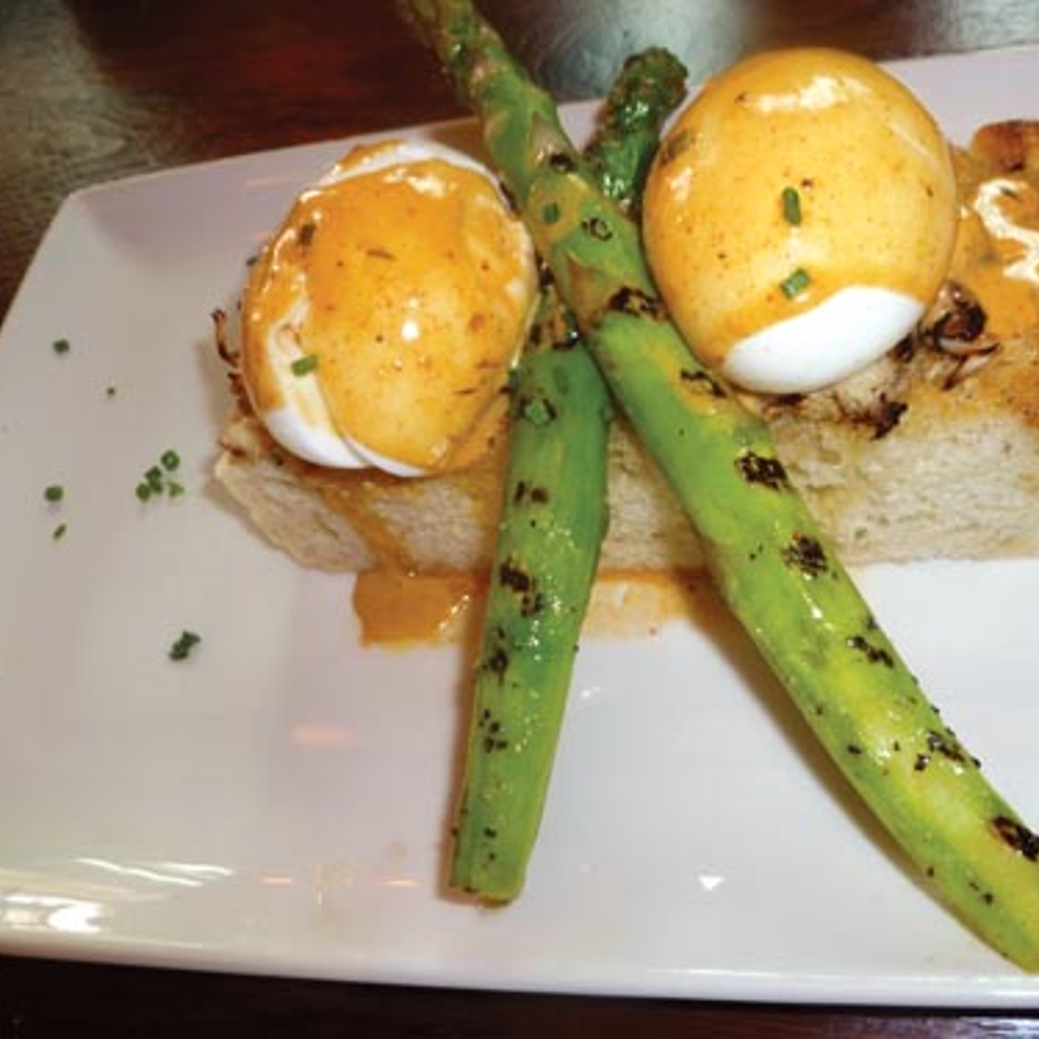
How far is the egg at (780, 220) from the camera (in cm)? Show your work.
Edges: (800, 48), (800, 394)
Real span ≈ 5.4 cm
Apparent span = 394 - 48 = 346 px
Focal length ≈ 1120 px
Depth = focal length · real span / apparent span = 1120 · 5.4 / 346 = 17.5 cm
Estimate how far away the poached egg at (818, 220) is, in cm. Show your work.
Edges: (794, 48), (794, 395)
Real span ≈ 5.4 cm
Apparent span = 395 - 48 = 347 px
Depth = focal length · real span / apparent span = 1120 · 5.4 / 347 = 17.4 cm
